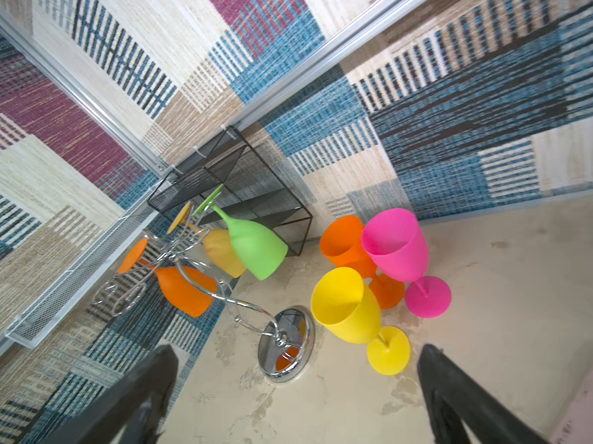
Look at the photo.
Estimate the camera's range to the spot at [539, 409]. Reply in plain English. From the viewpoint of this photo, the spot at [539, 409] is 11.2 inches away.
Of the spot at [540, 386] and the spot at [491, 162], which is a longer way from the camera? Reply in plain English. Checking the spot at [540, 386] against the spot at [491, 162], the farther from the camera turns out to be the spot at [491, 162].
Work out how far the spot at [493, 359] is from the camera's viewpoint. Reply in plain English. The picture puts the spot at [493, 359] at a depth of 13.3 inches.
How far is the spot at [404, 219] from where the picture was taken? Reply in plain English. The picture puts the spot at [404, 219] at a depth of 14.9 inches.
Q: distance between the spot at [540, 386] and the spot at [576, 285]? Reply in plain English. The straight-line distance between the spot at [540, 386] and the spot at [576, 285] is 5.5 inches.
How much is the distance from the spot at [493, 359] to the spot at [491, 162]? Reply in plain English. The straight-line distance between the spot at [493, 359] and the spot at [491, 162] is 11.9 inches.
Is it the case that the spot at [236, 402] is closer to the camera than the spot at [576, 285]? No.
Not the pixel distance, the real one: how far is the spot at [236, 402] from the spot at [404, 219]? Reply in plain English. From the spot at [236, 402] to the spot at [404, 219] it is 20.0 inches.
